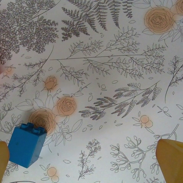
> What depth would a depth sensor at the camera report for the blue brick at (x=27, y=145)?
The depth is 6.5 in.
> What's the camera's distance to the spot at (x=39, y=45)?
About 8.4 in.
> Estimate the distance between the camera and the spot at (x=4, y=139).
The camera is 7.8 in from the spot at (x=4, y=139).
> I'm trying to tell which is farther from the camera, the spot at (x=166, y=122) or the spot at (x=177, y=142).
The more distant is the spot at (x=166, y=122).
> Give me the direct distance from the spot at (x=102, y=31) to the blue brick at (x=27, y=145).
7.0 in or so.
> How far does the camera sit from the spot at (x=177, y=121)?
It's 7.7 in away.
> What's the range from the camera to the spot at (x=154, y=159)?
About 7.5 in.
